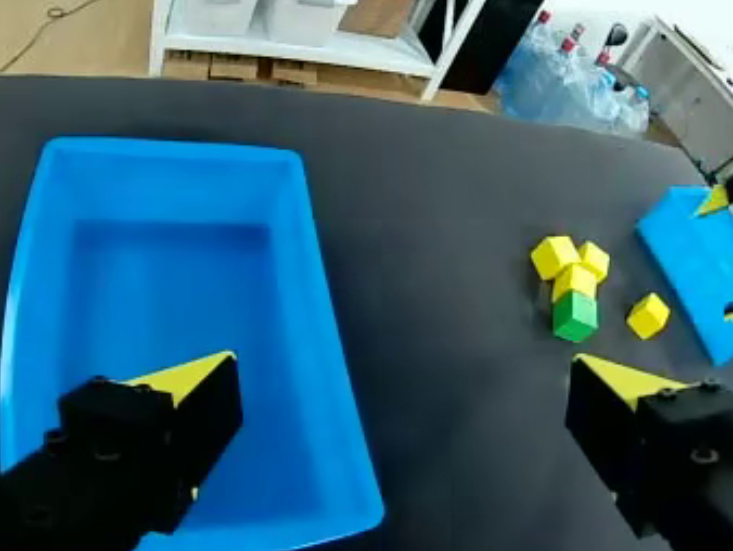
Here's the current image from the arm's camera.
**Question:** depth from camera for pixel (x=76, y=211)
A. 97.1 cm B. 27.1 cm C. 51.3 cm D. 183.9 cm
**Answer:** B.

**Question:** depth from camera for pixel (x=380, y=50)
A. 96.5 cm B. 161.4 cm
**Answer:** B.

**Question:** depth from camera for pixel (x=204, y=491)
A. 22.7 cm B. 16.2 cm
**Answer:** A.

